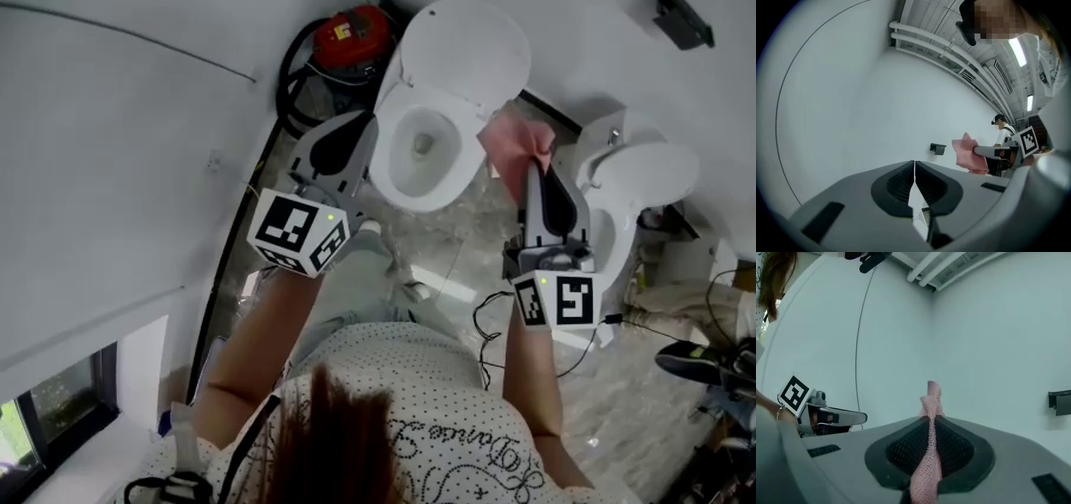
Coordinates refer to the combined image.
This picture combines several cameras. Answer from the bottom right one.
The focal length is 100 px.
Relative to the camera, the cloth near [930, 453] sits at a depth of 10.0 centimeters.
The distance from the camera to the point at [997, 389] is 57.9 centimeters.
The estimated depth of the point at [880, 372] from the camera is 85.2 centimeters.
Between the point at [874, 378] and the cloth near [930, 453], the distance is 80.1 centimeters.
The point at [927, 302] appears at a camera distance of 119.0 centimeters.
Checking the point at [956, 428] against the point at [900, 385], the farther from the camera turns out to be the point at [900, 385].
